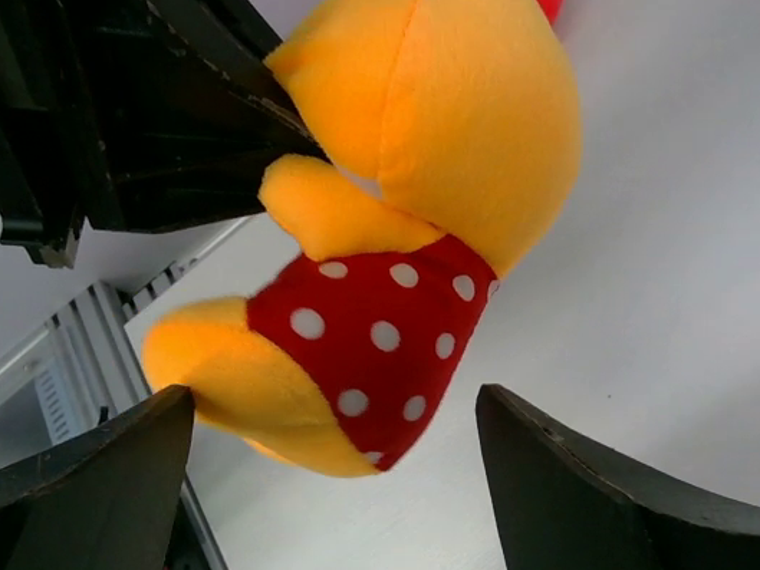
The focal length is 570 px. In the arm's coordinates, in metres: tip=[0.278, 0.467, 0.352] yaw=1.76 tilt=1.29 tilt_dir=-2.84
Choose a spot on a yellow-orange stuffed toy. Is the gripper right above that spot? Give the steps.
Yellow-orange stuffed toy: at (428, 81)
Where the gripper would land: (333, 395)
Error right in the image ≈ 0.037 m
Error up in the image ≈ 0.062 m
Image right, in the arm's axes = (cos(yaw), sin(yaw)) = (cos(1.76), sin(1.76)) = (-0.188, 0.982)
Image up, in the arm's axes = (-sin(yaw), cos(yaw)) = (-0.982, -0.188)
Move = error right × image right + error up × image up = 0.037 × (-0.188, 0.982) + 0.062 × (-0.982, -0.188) = (-0.068, 0.025) m
Goal = tip + move = (0.278, 0.467) + (-0.068, 0.025) = (0.210, 0.492) m
Distance to move = √((-0.068)² + 0.025²) = 0.072 m
Lined up (within 0.02 m)? 0.072 ≥ 0.02, so no
